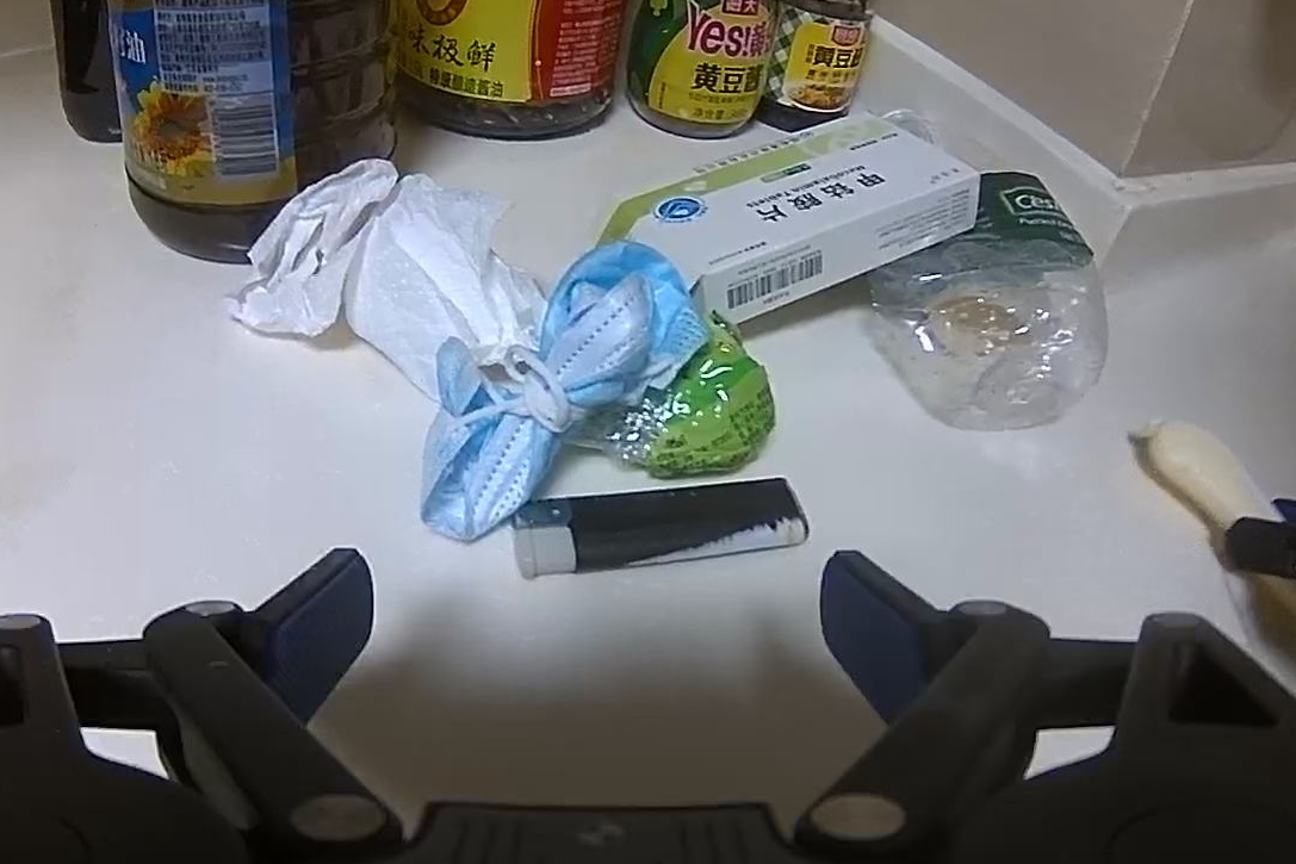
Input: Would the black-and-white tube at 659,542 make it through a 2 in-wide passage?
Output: Yes
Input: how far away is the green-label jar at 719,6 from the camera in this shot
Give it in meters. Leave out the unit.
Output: 0.392
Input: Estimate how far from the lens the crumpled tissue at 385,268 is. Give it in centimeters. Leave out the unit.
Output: 26.5
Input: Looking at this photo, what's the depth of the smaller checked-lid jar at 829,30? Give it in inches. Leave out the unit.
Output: 16.8
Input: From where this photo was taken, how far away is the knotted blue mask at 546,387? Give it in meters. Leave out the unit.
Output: 0.222
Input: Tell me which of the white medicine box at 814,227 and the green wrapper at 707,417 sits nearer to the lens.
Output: green wrapper
